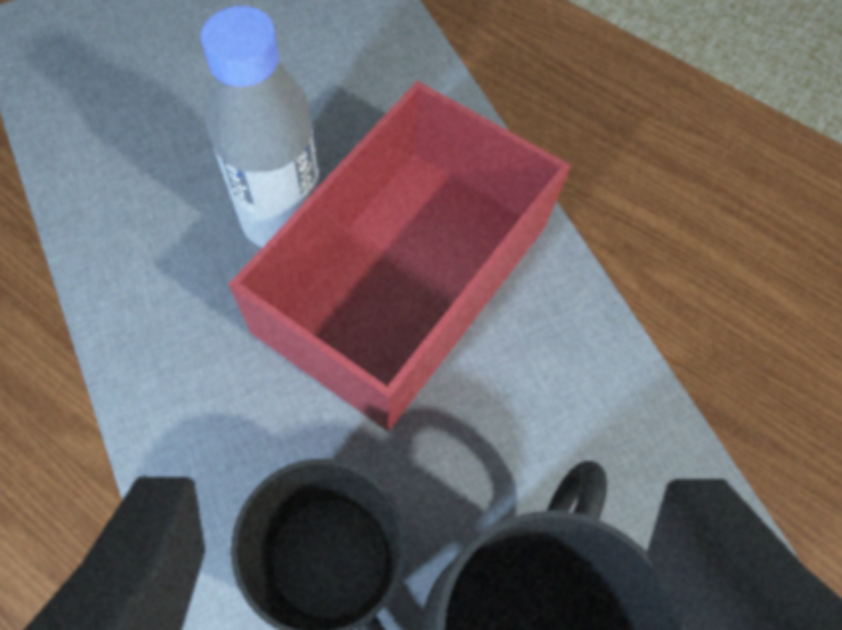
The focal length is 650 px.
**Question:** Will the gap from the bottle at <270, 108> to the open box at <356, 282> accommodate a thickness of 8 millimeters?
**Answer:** Nope

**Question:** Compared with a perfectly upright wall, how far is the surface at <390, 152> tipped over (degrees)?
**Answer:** 0

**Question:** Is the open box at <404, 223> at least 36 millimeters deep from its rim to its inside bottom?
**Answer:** Yep

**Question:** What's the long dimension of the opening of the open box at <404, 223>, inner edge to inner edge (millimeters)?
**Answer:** 153

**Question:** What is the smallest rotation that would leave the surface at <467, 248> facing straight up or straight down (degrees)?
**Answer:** 0

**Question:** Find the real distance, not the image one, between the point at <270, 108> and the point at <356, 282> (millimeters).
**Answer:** 120

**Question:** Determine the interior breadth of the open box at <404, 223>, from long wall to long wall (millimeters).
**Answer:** 91

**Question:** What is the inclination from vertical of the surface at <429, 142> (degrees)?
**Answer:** 0

